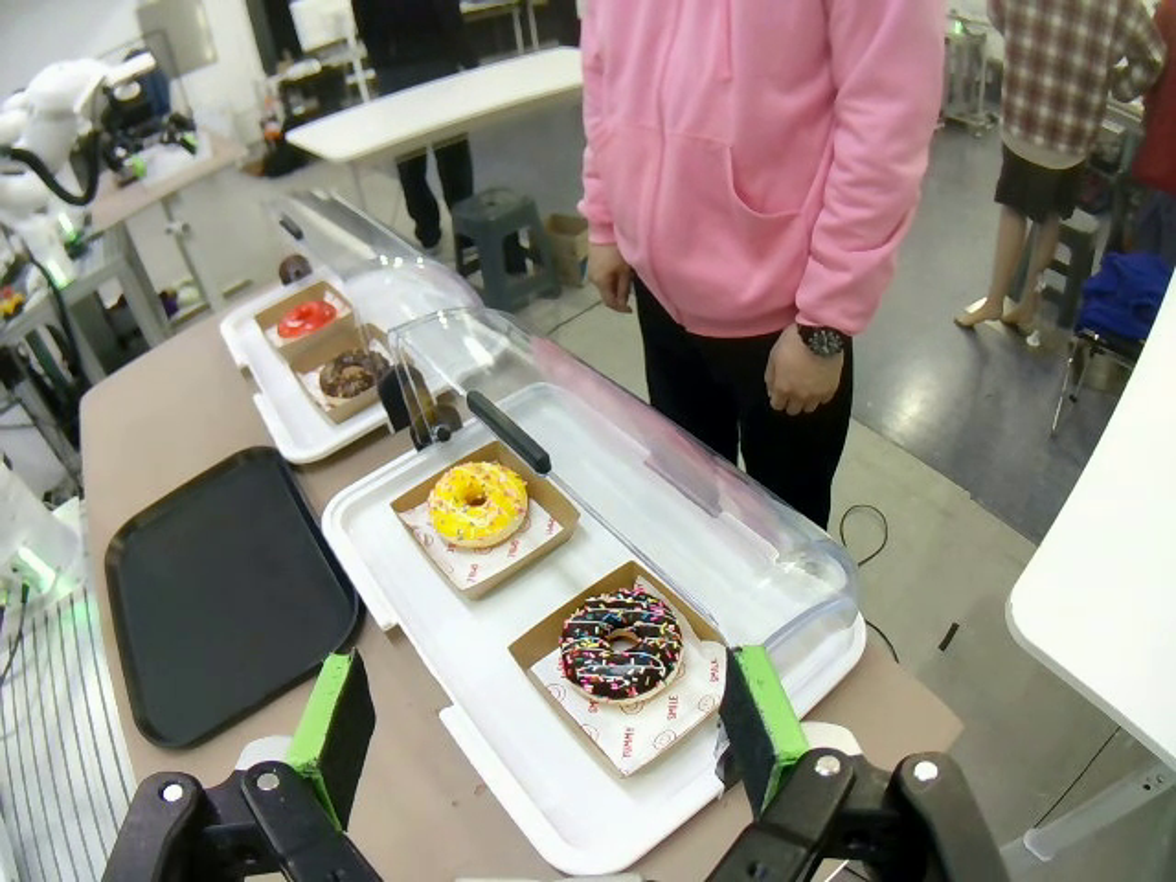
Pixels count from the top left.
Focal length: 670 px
Carrying the sprinkled donut located at column 614, row 675 to the red-glazed donut located at column 304, row 320 means a horizontal move to the left in the frame.
toward the red-glazed donut located at column 304, row 320, the camera-relative depth direction for the yellow donut located at column 480, row 497: farther
the red-glazed donut located at column 304, row 320 is the destination; in depth from the camera, the sprinkled donut located at column 614, row 675 goes farther
